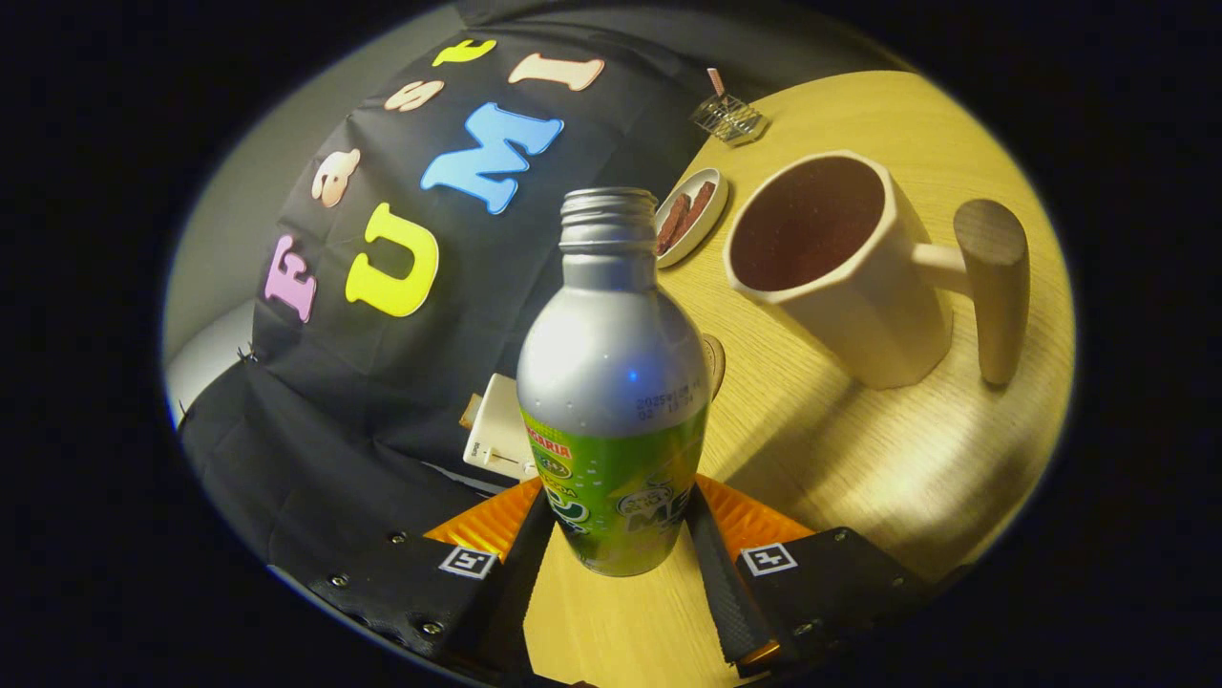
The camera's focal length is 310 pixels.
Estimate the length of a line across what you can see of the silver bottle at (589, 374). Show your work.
Physical span ≈ 6.0 cm
Edge pixels: (520, 357), (709, 404)
Span in pixels = sqrt((709 - 520)^2 + (404 - 357)^2) = 195 px
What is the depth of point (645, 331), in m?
0.084
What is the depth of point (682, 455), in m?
0.096
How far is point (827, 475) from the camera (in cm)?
15.3
